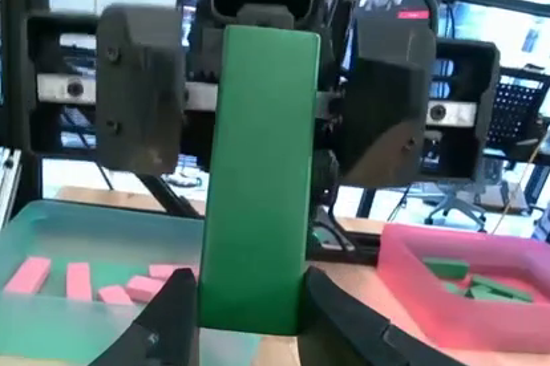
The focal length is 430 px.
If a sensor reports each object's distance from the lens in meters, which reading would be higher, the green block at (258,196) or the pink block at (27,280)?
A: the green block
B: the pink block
B: the pink block

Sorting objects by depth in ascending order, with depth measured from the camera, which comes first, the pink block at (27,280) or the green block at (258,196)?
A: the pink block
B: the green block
B: the green block

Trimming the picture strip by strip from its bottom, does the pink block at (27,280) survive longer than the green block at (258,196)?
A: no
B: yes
A: no

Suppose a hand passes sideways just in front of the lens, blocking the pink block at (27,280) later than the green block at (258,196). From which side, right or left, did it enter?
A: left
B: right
B: right

